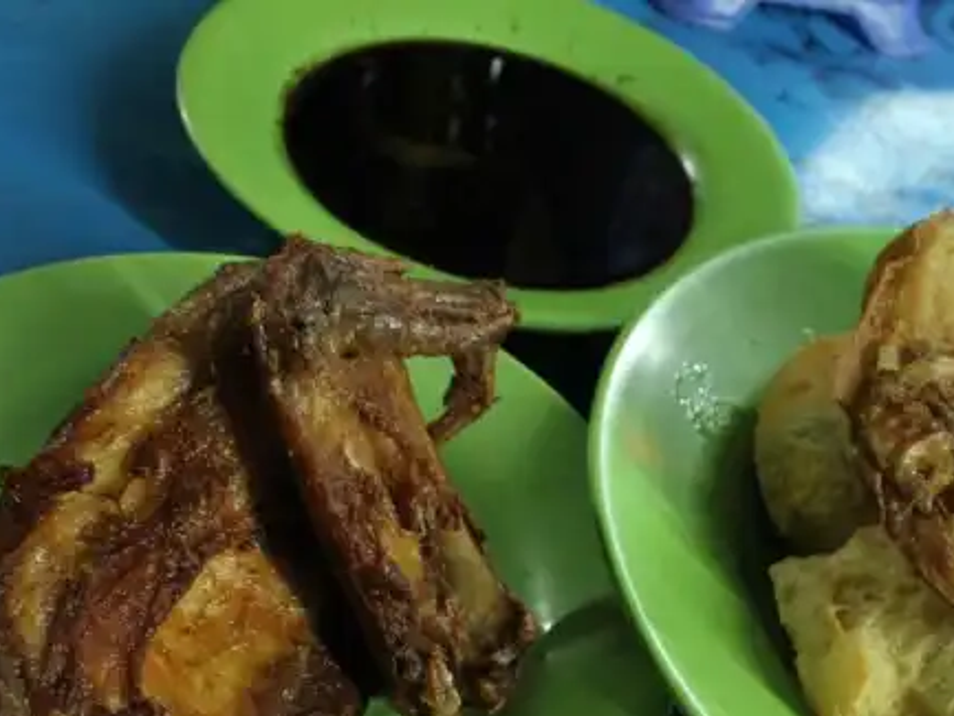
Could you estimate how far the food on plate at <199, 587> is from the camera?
It's 538 millimetres away.
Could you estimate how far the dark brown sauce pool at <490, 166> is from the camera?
It's 750 millimetres away.
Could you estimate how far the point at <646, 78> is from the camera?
It's 808 millimetres away.
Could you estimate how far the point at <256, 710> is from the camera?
It's 537 millimetres away.
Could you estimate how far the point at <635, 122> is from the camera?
It's 797 millimetres away.
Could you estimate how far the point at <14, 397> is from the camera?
It's 582 millimetres away.
